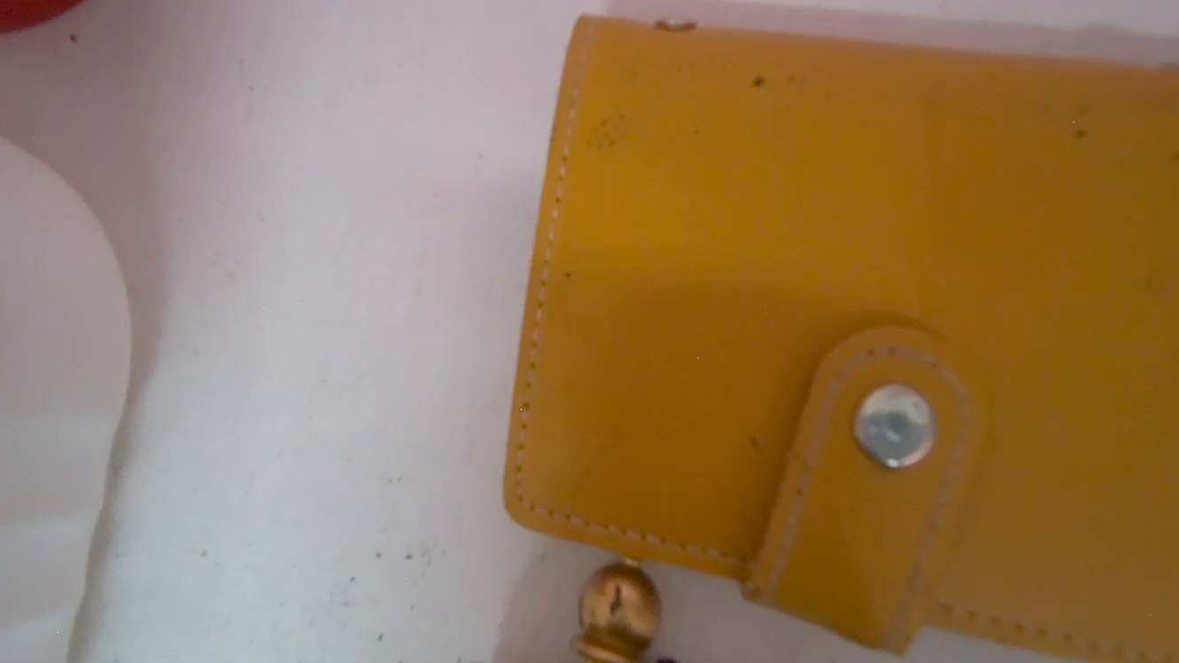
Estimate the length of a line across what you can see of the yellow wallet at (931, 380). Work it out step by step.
True size ~ 7.7 cm
Endpoints: (901, 650), (968, 53)
Size in pixels = sqrt((968 - 901)**2 + (650 - 53)**2) = 601 px
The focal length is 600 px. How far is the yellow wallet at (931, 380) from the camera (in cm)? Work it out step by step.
Depth = focal length * true size / size in pixels = 600 * 7.7 / 601 = 7.7 cm
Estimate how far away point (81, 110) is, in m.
0.126
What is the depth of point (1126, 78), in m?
0.081
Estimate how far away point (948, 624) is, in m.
0.081
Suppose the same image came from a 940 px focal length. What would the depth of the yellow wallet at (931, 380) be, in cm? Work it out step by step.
Depth = focal length * true size / size in pixels = 940 * 7.7 / 601 = 12.0 cm
